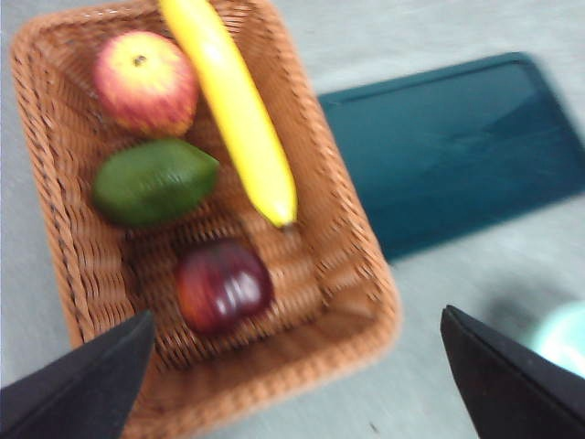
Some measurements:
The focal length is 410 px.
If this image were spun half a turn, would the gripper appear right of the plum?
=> no
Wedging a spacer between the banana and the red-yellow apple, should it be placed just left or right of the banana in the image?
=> left
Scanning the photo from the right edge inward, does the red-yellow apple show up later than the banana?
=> yes
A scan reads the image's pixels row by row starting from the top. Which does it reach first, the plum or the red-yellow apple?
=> the red-yellow apple
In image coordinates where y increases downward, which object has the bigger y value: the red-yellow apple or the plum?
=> the plum
